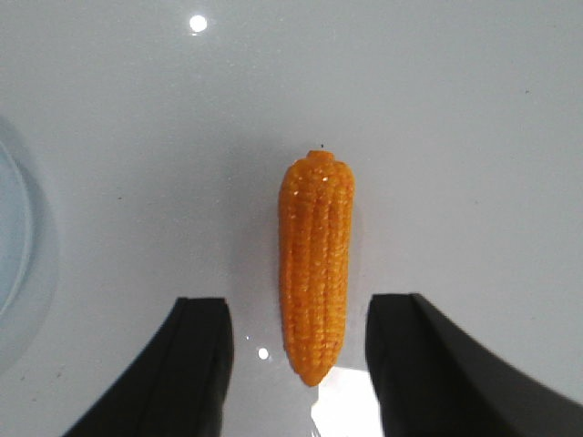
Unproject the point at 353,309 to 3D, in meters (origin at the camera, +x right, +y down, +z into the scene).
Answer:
(0.043, 0.066, 0.293)

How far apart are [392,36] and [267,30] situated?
0.286 ft

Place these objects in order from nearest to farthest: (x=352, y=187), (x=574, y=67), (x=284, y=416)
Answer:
(x=352, y=187)
(x=284, y=416)
(x=574, y=67)

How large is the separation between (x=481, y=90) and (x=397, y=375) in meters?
0.272

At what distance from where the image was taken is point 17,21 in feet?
1.042

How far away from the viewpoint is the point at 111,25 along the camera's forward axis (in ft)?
1.039

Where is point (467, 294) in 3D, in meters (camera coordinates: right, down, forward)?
(0.117, 0.057, 0.295)

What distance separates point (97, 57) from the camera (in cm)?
31.4

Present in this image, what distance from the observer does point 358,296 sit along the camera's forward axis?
0.966 feet

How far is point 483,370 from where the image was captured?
8.1 cm

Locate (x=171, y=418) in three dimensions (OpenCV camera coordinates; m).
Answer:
(-0.019, 0.035, 0.075)

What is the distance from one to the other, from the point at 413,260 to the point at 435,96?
114 mm

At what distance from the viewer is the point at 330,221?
0.256 metres

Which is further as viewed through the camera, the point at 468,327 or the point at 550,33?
the point at 550,33

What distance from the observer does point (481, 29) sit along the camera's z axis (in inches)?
12.39

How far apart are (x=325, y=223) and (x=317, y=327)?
0.059m

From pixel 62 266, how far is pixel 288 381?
166mm

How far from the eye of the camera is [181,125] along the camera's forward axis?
12.13 inches

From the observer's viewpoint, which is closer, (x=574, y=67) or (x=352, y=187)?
(x=352, y=187)

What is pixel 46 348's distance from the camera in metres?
0.292

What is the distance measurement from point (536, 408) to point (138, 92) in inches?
11.82

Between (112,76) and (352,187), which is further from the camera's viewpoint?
(112,76)

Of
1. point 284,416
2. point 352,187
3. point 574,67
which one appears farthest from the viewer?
point 574,67
